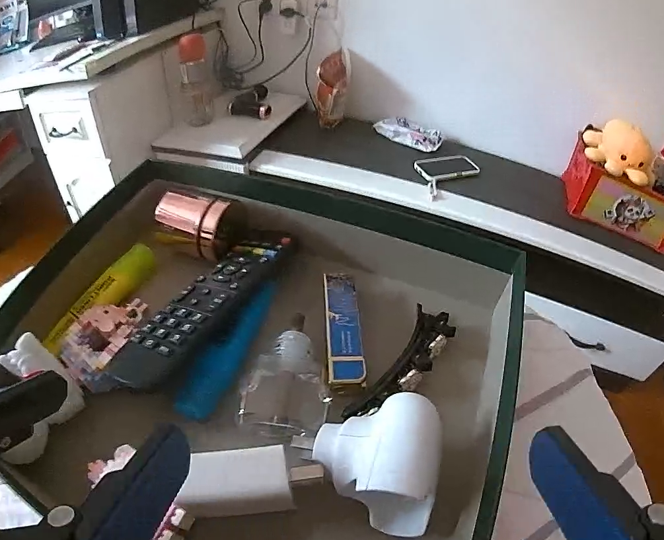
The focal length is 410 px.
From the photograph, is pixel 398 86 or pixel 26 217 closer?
pixel 398 86

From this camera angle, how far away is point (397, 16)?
36.43 inches

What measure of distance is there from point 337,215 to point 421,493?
0.176 meters

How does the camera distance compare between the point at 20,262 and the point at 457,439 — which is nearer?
the point at 457,439

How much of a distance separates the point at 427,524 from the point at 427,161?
949 mm

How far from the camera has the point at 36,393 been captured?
113mm

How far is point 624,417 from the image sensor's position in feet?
3.009

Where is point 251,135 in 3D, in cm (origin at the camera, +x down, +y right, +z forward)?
(-34.8, -20.8, 99.5)

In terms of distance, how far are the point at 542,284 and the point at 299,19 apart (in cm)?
96.1

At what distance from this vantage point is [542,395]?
8.43 inches

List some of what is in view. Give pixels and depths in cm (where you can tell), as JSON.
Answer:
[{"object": "black toothed clip", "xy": [418, 351], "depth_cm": 22.3}, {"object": "blue-and-gold box", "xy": [343, 338], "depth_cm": 22.2}, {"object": "clear glass bottle", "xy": [286, 384]}, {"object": "blue bar", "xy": [226, 371], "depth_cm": 20.8}, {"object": "white charger", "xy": [240, 483], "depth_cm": 14.5}]

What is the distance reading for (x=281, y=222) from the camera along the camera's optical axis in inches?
10.93

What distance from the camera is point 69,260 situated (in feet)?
0.759

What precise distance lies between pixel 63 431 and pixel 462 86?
1.128m

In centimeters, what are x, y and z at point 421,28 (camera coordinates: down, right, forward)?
(-64.9, 22.2, 92.8)

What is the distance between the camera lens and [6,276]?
123.9 centimetres

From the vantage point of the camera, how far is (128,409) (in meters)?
0.197

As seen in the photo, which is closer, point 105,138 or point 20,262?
point 105,138
